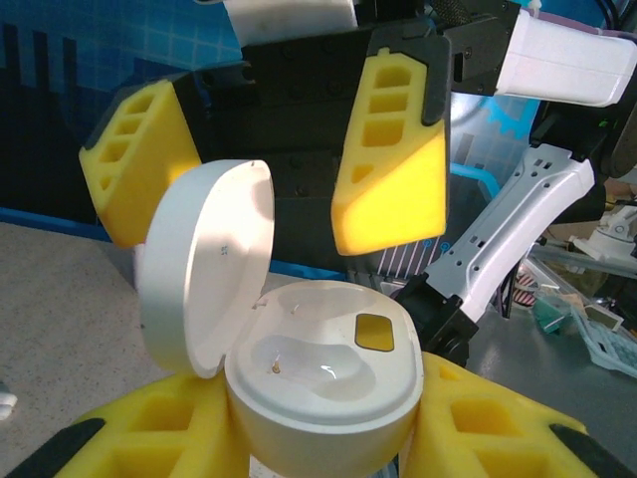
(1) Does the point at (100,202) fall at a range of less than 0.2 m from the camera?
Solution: Yes.
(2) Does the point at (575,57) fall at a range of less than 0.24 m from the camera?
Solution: No.
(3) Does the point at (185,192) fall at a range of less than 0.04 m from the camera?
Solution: No.
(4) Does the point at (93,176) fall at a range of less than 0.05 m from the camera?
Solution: No.
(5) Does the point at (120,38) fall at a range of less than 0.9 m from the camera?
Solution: Yes.
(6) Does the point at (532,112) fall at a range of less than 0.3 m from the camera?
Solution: No.
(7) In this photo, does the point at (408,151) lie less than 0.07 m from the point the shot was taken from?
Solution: No.
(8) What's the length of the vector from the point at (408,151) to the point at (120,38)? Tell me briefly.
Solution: The point at (408,151) and the point at (120,38) are 0.663 m apart.
